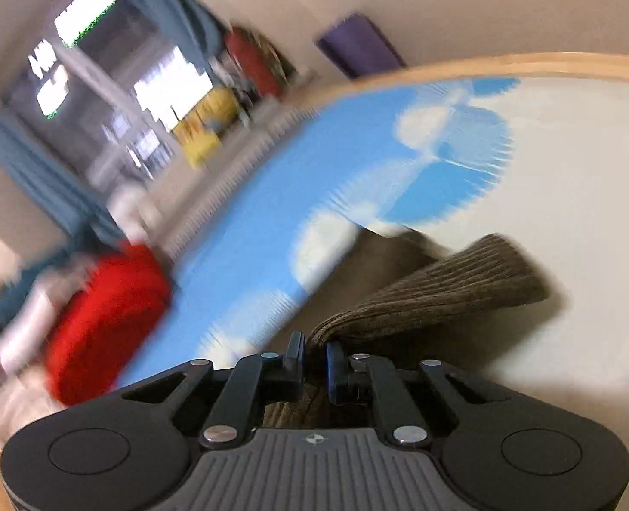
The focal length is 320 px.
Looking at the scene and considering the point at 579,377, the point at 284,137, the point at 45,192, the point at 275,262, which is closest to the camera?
the point at 579,377

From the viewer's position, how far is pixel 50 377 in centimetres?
76.1

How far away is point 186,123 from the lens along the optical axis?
132.7cm

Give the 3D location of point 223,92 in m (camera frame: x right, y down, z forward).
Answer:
(-0.404, -0.723, 1.257)

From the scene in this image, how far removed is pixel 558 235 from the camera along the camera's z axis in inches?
9.64

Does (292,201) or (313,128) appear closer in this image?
(292,201)

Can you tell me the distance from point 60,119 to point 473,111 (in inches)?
92.56

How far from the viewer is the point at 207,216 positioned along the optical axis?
1261 mm

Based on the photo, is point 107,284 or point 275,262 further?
point 107,284

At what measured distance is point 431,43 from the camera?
870 millimetres

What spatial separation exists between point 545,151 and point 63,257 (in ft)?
4.187

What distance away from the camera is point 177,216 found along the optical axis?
1.277 m

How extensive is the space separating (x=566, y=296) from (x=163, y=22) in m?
2.164

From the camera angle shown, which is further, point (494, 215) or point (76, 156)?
point (76, 156)

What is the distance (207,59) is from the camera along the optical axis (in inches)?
58.54

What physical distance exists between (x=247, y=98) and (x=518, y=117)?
4.047ft

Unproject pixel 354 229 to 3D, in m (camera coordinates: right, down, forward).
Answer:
(0.062, -0.042, 0.501)

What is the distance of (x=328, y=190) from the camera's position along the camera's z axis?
0.649 m

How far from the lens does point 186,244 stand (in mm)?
1220

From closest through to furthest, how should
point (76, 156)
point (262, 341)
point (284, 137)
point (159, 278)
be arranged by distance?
1. point (262, 341)
2. point (159, 278)
3. point (284, 137)
4. point (76, 156)

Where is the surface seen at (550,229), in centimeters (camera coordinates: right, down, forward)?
(23.2, -2.7, 25.3)

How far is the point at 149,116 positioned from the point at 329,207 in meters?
1.843

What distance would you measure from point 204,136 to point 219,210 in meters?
0.389
